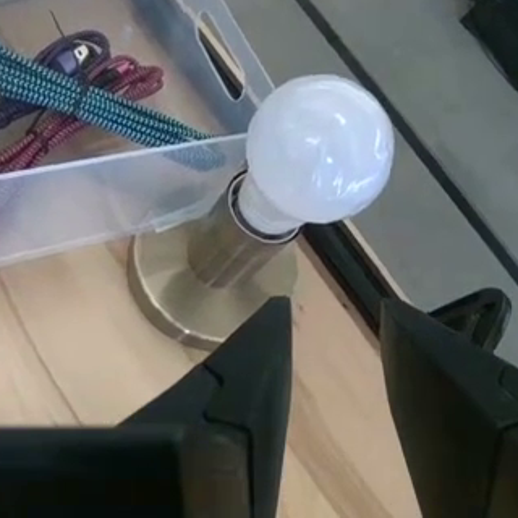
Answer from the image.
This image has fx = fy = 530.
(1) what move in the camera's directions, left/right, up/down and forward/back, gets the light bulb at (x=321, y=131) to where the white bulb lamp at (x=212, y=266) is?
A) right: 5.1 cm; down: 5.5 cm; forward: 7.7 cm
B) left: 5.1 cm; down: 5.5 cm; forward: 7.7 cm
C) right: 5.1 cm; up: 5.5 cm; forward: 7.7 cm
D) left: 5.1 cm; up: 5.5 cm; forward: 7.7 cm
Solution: B
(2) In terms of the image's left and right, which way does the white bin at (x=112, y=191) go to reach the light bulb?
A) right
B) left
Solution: A
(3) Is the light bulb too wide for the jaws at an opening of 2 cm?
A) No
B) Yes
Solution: B
